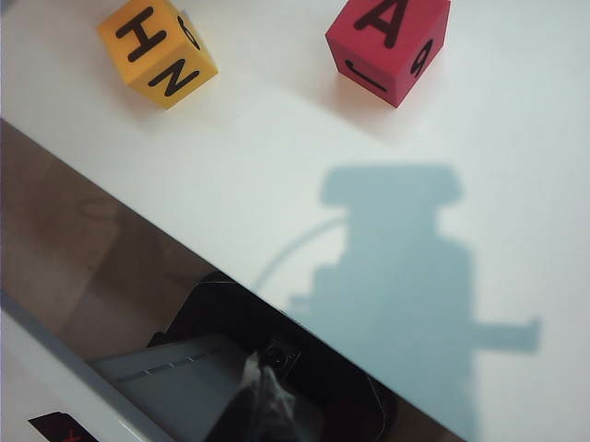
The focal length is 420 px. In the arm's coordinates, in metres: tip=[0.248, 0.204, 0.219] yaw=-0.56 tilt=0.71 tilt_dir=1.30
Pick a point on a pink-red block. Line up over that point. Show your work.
Pink-red block: at (383, 41)
Spot straight below the gripper: (356, 311)
Error right in the image ≈ 0.022 m
Error up in the image ≈ 0.154 m
Image right, in the arm's axes = (cos(yaw), sin(yaw)) = (cos(-0.56), sin(-0.56)) = (0.847, -0.531)
Image up, in the arm's axes = (-sin(yaw), cos(yaw)) = (0.531, 0.847)
Move = error right × image right + error up × image up = 0.022 × (0.847, -0.531) + 0.154 × (0.531, 0.847) = (0.100, 0.119) m
Goal = tip + move = (0.248, 0.204) + (0.100, 0.119) = (0.348, 0.323) m
Length of the move = √(0.100² + 0.119²) = 0.155 m
Lined up already (within 0.02 m)? 0.155 ≥ 0.02, so no
